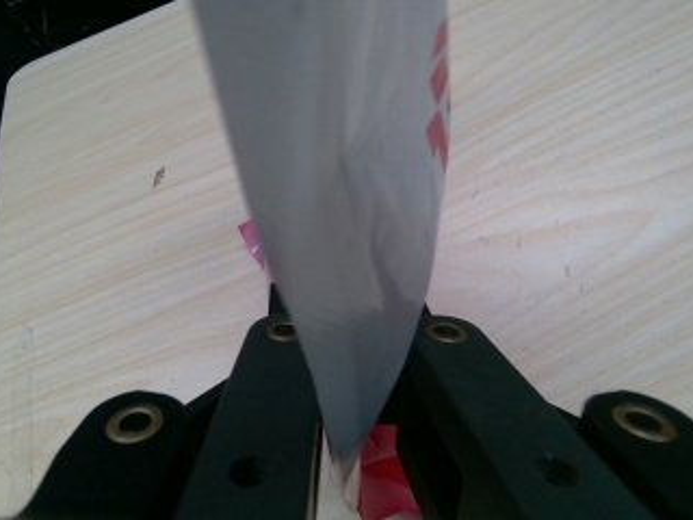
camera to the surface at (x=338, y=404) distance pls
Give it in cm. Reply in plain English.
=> Somewhere near 6.8 centimeters.
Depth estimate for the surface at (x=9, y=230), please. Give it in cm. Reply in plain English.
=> That's 25.9 centimeters.
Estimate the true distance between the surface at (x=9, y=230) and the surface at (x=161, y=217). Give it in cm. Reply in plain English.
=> Around 10.1 centimeters.
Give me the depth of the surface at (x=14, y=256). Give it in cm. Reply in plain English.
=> Approximately 24.6 centimeters.
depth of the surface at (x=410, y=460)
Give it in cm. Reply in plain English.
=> The camera is 7.5 centimeters from the surface at (x=410, y=460).
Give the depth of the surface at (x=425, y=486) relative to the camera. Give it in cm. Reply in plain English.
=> Somewhere near 7.0 centimeters.
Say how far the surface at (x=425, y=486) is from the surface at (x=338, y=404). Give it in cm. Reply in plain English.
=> Estimated: 1.8 centimeters.
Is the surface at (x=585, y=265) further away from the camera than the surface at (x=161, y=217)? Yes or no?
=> No
